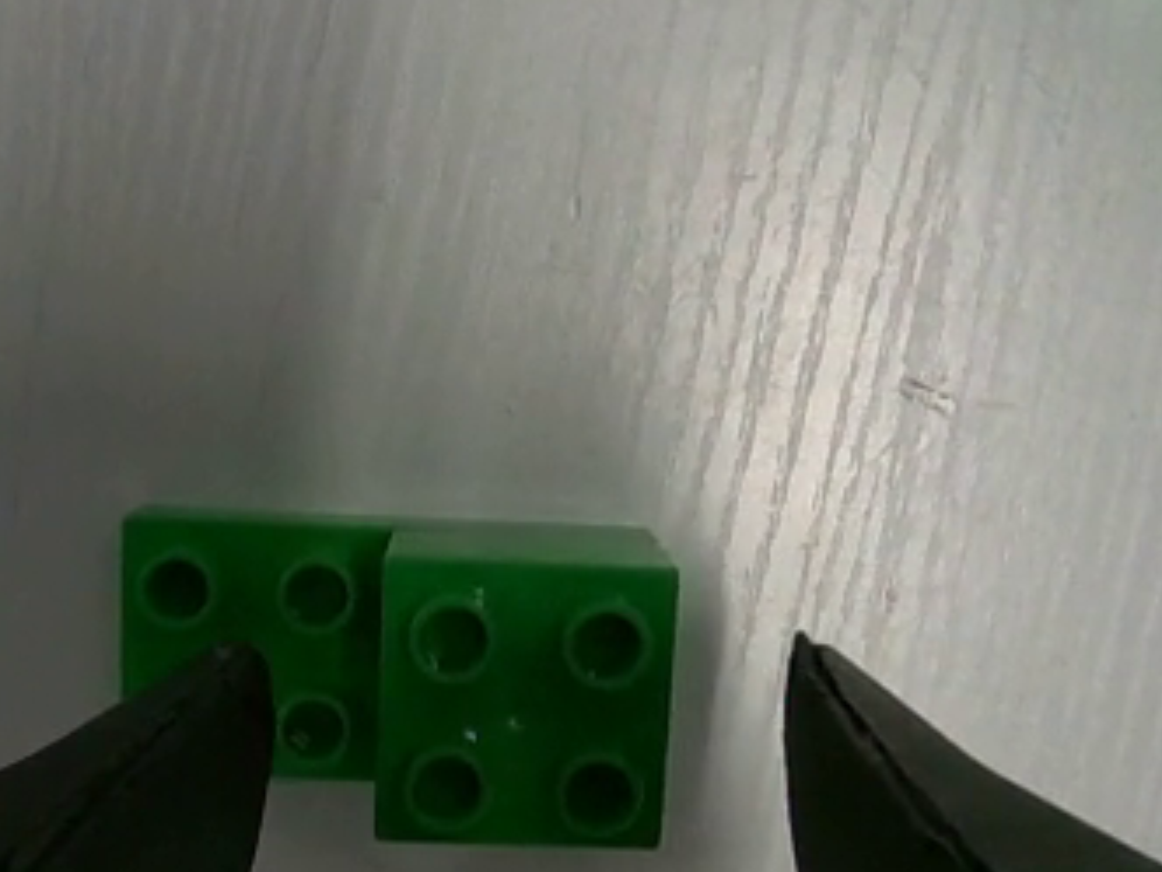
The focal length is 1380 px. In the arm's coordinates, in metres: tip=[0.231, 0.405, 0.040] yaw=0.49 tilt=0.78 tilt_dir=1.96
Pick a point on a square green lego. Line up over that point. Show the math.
Square green lego: at (530, 632)
Going straight down, the gripper lands at: (524, 673)
Offset right in the picture ≈ 0.001 m
Offset up in the picture ≈ 0.005 m
Picture right, in the arm's axes = (cos(yaw), sin(yaw)) = (cos(0.49), sin(0.49)) = (0.882, 0.471)
Picture up, in the arm's axes = (-sin(yaw), cos(yaw)) = (-0.471, 0.882)
Move = offset right · picture right + offset up · picture up = 0.001 · (0.882, 0.471) + 0.005 · (-0.471, 0.882) = (-0.001, 0.005) m
New position = tip + move = (0.231, 0.405) + (-0.001, 0.005) = (0.230, 0.410) m
Length of the move = √((-0.001)² + 0.005²) = 0.005 m
Lined up to begin with (within 0.02 m)? 0.005 < 0.02, so yes
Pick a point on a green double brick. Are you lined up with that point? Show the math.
Green double brick: at (477, 674)
Going straight down, the gripper lands at: (524, 673)
Offset right in the picture ≈ -0.005 m
Offset up in the picture ≈ 0.001 m
Picture right, in the arm's axes = (cos(yaw), sin(yaw)) = (cos(0.49), sin(0.49)) = (0.882, 0.471)
Picture up, in the arm's axes = (-sin(yaw), cos(yaw)) = (-0.471, 0.882)
Move = offset right · picture right + offset up · picture up = -0.005 · (0.882, 0.471) + 0.001 · (-0.471, 0.882) = (-0.005, -0.001) m
New position = tip + move = (0.231, 0.405) + (-0.005, -0.001) = (0.226, 0.404) m
Length of the move = √((-0.005)² + (-0.001)²) = 0.005 m
Lined up (within 0.02 m)? 0.005 < 0.02, so yes
